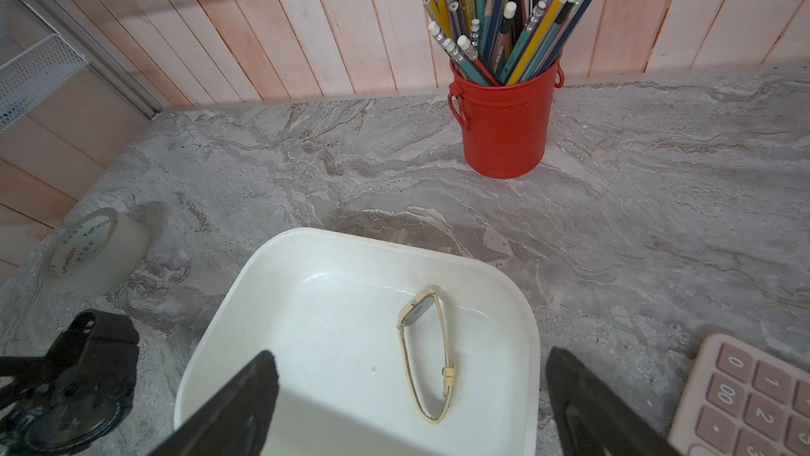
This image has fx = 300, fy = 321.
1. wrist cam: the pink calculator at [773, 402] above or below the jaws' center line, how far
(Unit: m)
down by 0.100 m
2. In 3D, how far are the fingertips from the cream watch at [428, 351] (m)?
roughly 0.178 m
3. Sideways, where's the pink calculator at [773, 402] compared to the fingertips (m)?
right by 0.218 m
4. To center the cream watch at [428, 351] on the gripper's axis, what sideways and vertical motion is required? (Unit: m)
right by 0.009 m, then down by 0.137 m
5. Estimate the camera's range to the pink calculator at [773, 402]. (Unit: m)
roughly 0.185 m
